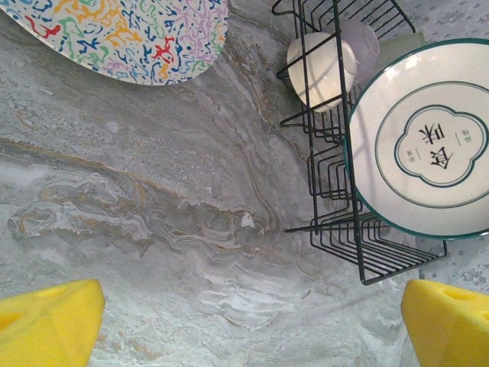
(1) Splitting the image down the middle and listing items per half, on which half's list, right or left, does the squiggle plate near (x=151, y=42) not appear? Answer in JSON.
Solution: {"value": "right"}
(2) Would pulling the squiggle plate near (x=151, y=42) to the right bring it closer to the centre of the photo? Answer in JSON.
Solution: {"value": "yes"}
